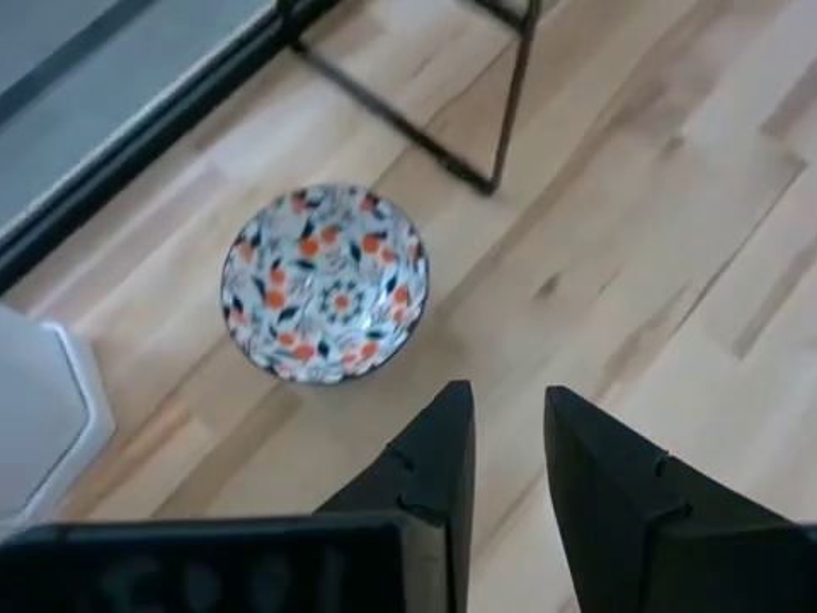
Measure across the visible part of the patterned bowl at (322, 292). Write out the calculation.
True size ≈ 12.0 cm
Opposite edges: (222, 284), (428, 284)
Size in pixels = 428 - 222 = 206 px
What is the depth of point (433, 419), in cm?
8.6
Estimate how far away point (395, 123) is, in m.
0.408
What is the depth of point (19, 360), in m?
0.274
